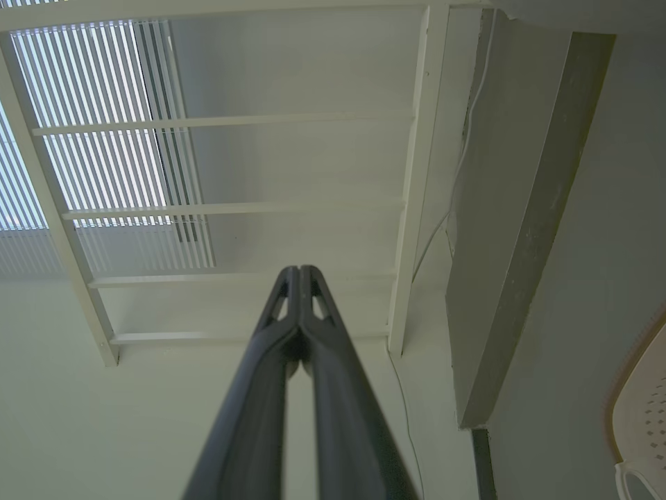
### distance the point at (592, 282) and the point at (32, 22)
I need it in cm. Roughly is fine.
110 cm

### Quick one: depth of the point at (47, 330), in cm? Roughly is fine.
94 cm

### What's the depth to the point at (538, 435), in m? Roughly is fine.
0.76 m

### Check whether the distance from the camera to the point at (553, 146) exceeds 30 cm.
yep

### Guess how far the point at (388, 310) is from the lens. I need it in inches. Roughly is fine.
40 in

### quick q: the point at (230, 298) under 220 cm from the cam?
yep

